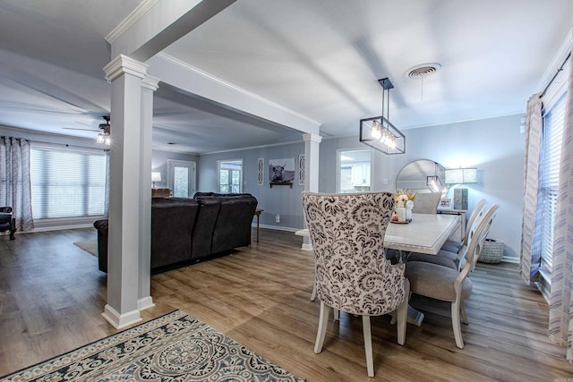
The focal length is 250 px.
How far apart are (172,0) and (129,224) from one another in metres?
1.58

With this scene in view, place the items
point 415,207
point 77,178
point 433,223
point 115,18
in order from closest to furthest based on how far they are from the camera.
1. point 115,18
2. point 433,223
3. point 415,207
4. point 77,178

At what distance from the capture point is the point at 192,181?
8852mm

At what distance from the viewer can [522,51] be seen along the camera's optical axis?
7.29 ft

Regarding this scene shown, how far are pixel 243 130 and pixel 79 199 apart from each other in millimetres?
4769

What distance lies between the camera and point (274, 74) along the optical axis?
2.74 m

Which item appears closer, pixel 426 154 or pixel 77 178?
pixel 426 154

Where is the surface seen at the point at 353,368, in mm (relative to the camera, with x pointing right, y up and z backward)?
(406, -1078, -1547)

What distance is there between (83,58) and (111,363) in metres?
2.69

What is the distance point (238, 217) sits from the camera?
4207mm

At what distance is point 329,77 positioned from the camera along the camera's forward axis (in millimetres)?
2779

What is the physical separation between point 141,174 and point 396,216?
2399mm

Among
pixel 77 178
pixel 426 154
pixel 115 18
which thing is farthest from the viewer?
pixel 77 178

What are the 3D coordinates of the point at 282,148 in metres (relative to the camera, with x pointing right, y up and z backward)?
(-0.11, 1.14, -6.74)

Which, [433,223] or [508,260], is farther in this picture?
[508,260]

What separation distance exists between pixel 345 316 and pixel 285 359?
2.60ft

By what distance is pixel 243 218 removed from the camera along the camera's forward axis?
4.32 m

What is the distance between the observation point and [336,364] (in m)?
1.58

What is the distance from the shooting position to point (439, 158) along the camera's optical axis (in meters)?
4.58

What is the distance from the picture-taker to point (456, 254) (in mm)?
2596

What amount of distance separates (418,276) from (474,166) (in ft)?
11.2

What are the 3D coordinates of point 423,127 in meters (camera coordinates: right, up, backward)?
(2.55, 1.19, -4.75)

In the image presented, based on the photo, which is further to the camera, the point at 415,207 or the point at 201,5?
the point at 415,207
